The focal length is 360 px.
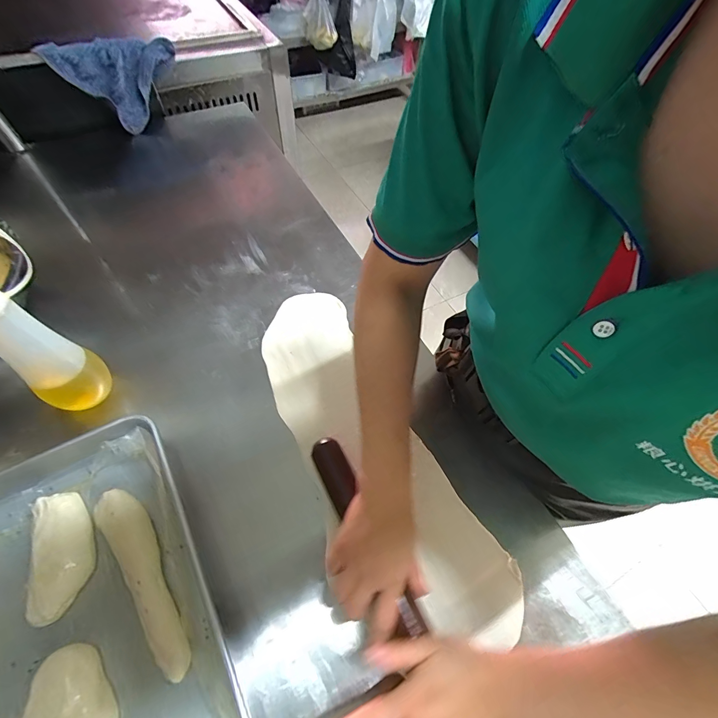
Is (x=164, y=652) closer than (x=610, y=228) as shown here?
No

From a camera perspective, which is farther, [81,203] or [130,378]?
[81,203]

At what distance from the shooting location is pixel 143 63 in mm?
797

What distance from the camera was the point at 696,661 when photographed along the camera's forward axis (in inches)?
9.02

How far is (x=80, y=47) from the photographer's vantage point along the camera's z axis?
0.82m

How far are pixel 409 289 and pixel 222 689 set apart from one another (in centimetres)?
42.0

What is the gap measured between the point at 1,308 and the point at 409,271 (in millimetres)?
411

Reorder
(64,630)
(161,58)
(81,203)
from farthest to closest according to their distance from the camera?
(81,203) → (161,58) → (64,630)

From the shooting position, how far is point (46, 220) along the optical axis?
0.93 metres

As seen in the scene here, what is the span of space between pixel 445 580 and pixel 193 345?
0.47 m

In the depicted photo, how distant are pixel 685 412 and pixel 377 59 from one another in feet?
9.33

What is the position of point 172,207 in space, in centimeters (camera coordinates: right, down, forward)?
(-52.1, -42.2, 100.3)

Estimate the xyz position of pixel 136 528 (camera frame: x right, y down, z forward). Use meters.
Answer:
(-0.247, 0.188, 0.398)

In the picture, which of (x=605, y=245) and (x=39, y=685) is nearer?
(x=605, y=245)

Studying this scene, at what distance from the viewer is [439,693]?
0.30 metres

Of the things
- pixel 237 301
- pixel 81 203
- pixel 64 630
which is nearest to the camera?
pixel 64 630

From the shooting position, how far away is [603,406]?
19.5cm

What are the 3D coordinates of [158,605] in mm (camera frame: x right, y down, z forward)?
(-205, 252, 367)

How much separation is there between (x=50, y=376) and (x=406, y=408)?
0.43 metres

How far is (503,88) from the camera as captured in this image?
18.8 cm

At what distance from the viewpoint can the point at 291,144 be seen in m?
1.17

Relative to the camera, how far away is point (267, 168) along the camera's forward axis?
34.78 inches

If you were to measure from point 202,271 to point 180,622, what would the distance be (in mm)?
509
